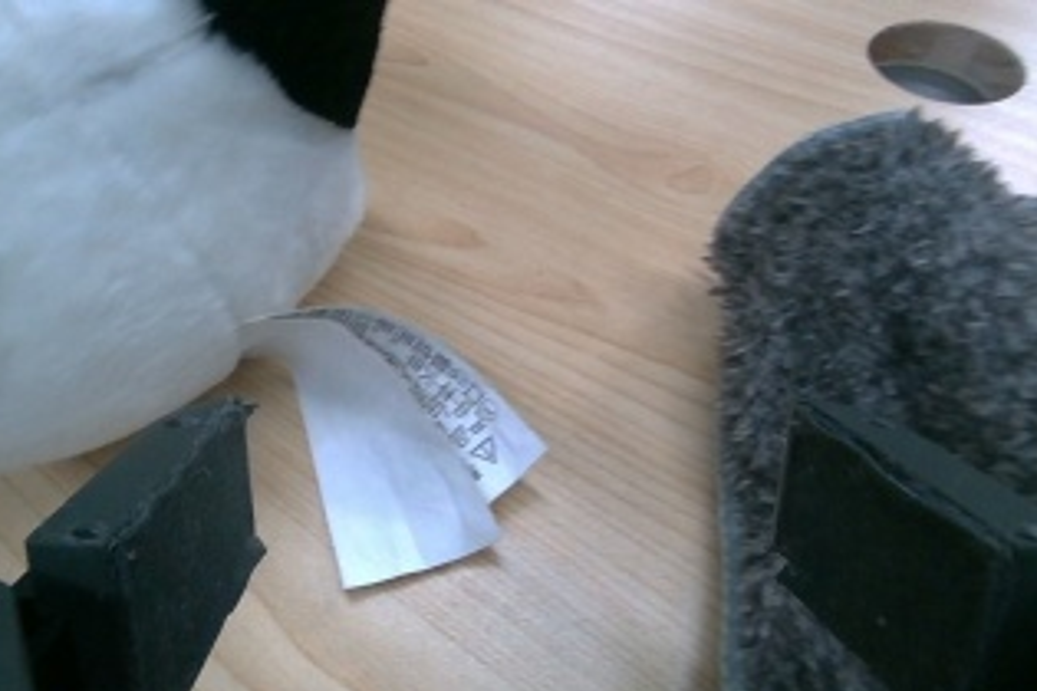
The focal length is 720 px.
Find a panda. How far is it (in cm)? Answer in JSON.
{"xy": [64, 185], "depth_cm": 11.2}
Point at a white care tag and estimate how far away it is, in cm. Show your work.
Location: (426, 445)
Edge pixels: (358, 309), (460, 555)
Span in the image = √((460 - 358)² + (555 - 309)²) = 266 px
Physical span ≈ 5.9 cm
Distance = focal length · physical span / span in the image = 720 · 5.9 / 266 = 16.0 cm
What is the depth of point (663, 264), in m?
0.197
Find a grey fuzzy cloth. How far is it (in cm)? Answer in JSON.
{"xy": [939, 304], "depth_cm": 12.7}
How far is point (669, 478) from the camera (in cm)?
16.2
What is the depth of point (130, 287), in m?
0.127
